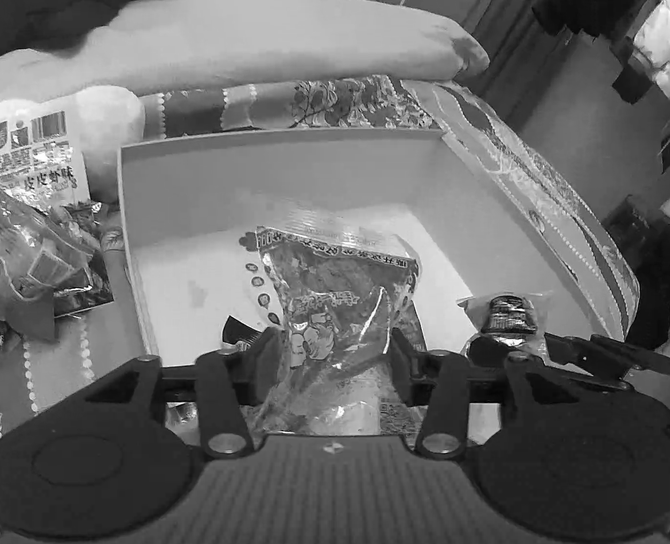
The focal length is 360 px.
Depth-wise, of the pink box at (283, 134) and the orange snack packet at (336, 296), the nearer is the orange snack packet.
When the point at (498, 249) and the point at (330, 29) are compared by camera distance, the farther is the point at (330, 29).
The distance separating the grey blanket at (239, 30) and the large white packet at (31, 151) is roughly 42.0 cm.
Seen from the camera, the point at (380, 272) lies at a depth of 17.1 cm.
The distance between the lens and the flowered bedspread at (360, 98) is 54.4 cm.
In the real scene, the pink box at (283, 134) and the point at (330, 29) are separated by 47.1 cm, point to point.
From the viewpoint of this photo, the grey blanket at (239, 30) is 49.2 cm away.
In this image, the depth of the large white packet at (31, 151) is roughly 21.5 cm.
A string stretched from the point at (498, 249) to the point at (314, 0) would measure 72.5 cm.
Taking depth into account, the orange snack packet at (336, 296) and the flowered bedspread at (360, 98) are 48.4 cm apart.
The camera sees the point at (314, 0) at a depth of 67.7 cm.
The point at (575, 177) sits 191.0 cm from the camera.
